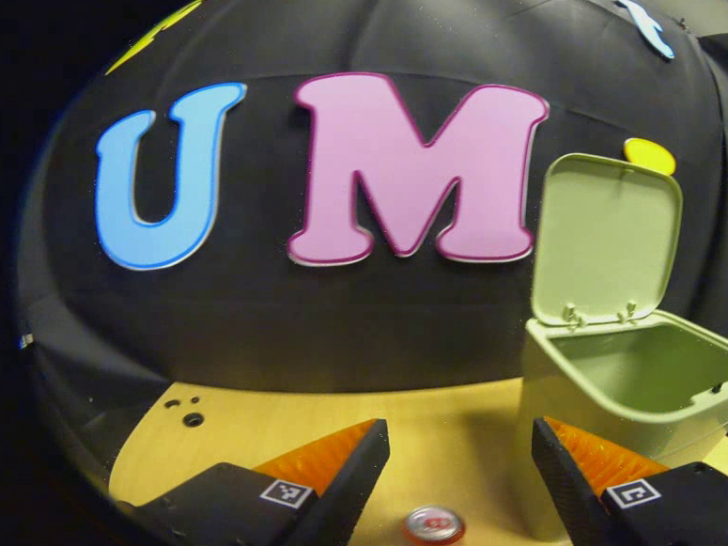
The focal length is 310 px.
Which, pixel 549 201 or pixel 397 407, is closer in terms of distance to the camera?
pixel 549 201

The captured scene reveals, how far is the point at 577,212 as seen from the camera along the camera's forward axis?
0.220 meters

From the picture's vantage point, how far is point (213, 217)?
0.400 m

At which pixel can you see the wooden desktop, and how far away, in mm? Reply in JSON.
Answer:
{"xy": [435, 423], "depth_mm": 461}

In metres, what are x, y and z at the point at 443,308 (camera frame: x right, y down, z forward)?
(0.120, 0.061, 0.439)

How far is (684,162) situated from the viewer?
0.974 ft

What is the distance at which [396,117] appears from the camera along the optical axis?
1.146 feet

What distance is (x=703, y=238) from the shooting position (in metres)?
0.331

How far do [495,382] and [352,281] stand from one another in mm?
356

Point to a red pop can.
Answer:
(435,531)

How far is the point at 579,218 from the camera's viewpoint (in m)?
0.221

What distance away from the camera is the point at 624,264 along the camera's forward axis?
22.4 cm

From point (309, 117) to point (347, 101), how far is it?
54mm

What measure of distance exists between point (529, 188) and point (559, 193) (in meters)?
0.168

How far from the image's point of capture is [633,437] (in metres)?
0.081

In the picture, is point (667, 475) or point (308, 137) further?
point (308, 137)

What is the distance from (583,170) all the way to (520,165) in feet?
0.530

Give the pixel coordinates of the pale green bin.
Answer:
(642, 396)

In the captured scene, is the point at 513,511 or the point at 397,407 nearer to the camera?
the point at 513,511

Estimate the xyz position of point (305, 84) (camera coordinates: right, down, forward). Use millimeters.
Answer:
(-106, -293, 339)
